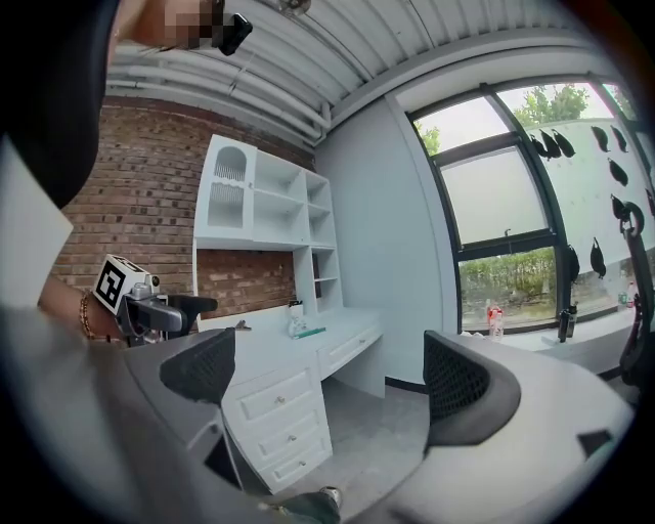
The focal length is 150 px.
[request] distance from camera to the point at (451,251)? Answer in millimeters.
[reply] The camera is 848 mm from the point at (451,251).
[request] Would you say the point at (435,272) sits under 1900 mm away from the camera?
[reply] Yes
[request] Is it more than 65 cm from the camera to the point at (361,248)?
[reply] Yes
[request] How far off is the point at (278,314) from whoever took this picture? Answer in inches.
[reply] Approximately 42.5 in.
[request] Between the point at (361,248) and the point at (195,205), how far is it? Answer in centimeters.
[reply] I get 130.0 cm.
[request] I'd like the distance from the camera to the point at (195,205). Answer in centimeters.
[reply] It's 83.2 cm away.
